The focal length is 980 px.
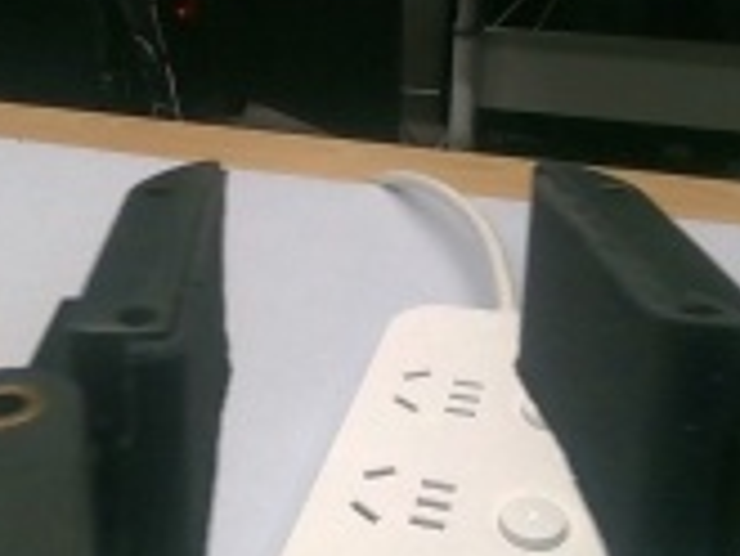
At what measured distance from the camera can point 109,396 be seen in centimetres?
7.0

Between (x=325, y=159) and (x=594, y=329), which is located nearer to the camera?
(x=594, y=329)

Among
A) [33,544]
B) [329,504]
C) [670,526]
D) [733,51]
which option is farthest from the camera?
[733,51]

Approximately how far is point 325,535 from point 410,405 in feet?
0.169

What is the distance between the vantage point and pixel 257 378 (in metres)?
0.321

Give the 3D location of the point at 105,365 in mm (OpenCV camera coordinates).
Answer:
(-19, 6, 70)

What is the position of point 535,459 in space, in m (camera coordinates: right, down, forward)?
(0.039, 0.043, 0.244)

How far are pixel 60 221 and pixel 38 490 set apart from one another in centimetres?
38.1

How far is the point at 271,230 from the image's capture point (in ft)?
1.362

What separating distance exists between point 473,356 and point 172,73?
6.665 ft

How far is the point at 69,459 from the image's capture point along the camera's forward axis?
61mm

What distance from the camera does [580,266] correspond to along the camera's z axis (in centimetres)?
8.9

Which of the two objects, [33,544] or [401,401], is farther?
[401,401]

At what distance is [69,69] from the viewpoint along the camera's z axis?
70.47 inches

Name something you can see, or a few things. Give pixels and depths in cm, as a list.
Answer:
- power strip [446, 540]: 22.0 cm

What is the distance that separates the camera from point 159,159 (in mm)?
486

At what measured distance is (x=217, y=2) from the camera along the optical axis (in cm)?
227.4

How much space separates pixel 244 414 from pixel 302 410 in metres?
0.018
